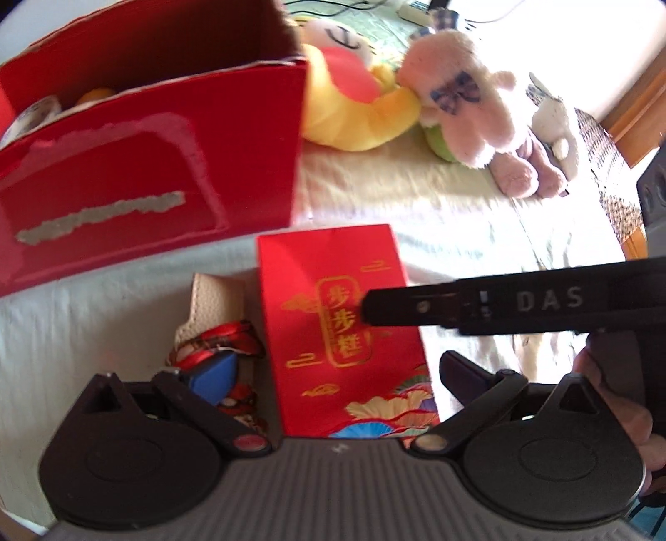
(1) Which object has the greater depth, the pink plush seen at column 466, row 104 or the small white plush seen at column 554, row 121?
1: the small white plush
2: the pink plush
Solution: 1
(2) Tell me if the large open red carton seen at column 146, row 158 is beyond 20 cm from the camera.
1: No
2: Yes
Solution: 1
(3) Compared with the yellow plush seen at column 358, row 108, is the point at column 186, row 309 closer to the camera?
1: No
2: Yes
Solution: 2
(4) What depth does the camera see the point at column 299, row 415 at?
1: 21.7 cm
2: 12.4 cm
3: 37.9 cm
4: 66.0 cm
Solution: 2
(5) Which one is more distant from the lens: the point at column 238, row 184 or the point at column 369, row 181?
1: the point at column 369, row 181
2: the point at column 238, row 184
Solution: 1
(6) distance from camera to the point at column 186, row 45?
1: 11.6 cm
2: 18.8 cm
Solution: 2
